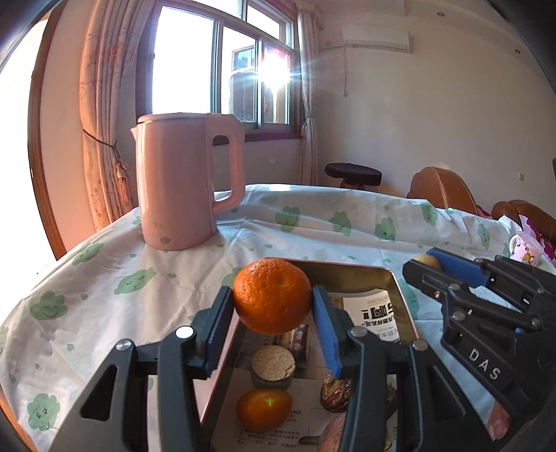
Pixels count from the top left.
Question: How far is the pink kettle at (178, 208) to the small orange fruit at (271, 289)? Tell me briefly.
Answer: Best guess: 254 mm.

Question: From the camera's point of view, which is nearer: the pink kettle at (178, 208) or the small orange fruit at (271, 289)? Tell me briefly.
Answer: The closer one is the small orange fruit.

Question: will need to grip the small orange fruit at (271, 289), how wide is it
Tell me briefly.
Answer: It measures about 42 mm.

